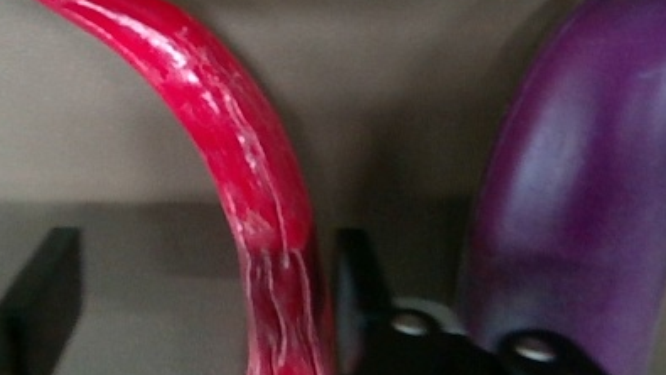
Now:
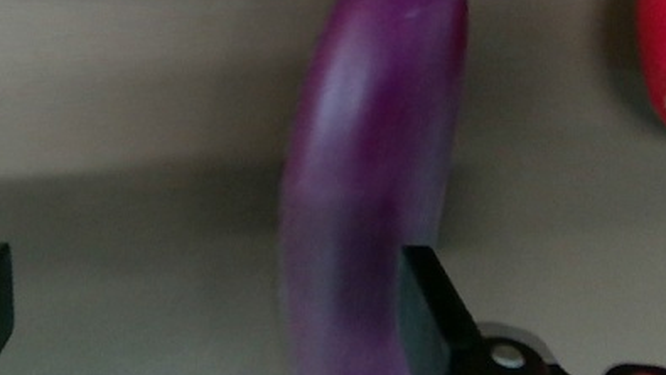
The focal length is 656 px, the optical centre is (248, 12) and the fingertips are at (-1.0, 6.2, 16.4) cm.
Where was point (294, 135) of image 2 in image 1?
[485, 201]
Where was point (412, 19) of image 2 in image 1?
[645, 80]
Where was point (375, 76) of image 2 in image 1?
[595, 144]
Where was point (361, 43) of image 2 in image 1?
[578, 103]
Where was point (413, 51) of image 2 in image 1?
[646, 117]
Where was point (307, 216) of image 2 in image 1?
[504, 296]
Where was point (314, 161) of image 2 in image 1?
[512, 234]
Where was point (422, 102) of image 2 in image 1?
[650, 177]
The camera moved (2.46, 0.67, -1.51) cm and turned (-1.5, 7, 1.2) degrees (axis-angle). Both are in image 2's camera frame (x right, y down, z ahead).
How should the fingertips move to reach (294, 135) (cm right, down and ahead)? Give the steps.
Match in image 1: (485, 201)
Lens distortion: small
With the camera's turn undone = (485, 201) rotated by (1.5, -7, -1.2) degrees = (400, 172)
Disparity in x = 400 − 294 = 106 px
Pixels from centre = 400 − 248 = 152 px
Depth = (focal length × move right − pixels from centre × move ahead) ÷ disparity = (656 × 2.46 − 152 × (-1.51)) ÷ 106 = (1613.76 − (-229.52)) ÷ 106 = 1843.28 ÷ 106 = 17.4 cm
Right of the camera = (x − centre x) × depth ÷ focal length = (294 − 248) × 17.4 ÷ 656 = 1.2 cm
Down from the camera = (y − centre y) × depth ÷ focal length = (135 − 12) × 17.4 ÷ 656 = 3.3 cm
From the fingertips = (right, down, depth) − fingertips = (1.2, 3.3, 17.4) − (-1.0, 6.2, 16.4) = (2.2, -2.9, 1.0) cm
Would closing now pinch that exact spot? no
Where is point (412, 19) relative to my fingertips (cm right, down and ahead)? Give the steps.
Match in image 1: (645, 80)
Lens distortion: small
With the camera's turn undone = (645, 80) rotated by (1.5, -7, -1.2) degrees = (543, 52)
Disparity in x = 543 − 412 = 131 px
Pixels from centre = 543 − 248 = 295 px
Depth = (focal length × move right − pixels from centre × move ahead) ÷ disparity = (656 × 2.46 − 295 × (-1.51)) ÷ 131 = (1613.76 − (-445.45)) ÷ 131 = 2059.21 ÷ 131 = 15.7 cm
Right of the camera = (x − centre x) × depth ÷ focal length = (412 − 248) × 15.7 ÷ 656 = 3.9 cm
Down from the camera = (y − centre y) × depth ÷ focal length = (19 − 12) × 15.7 ÷ 656 = 0.2 cm
From the fingertips = (right, down, depth) − fingertips = (3.9, 0.2, 15.7) − (-1.0, 6.2, 16.4) = (4.9, -6.0, -0.7) cm
Would closing now pinch that exact spot? no
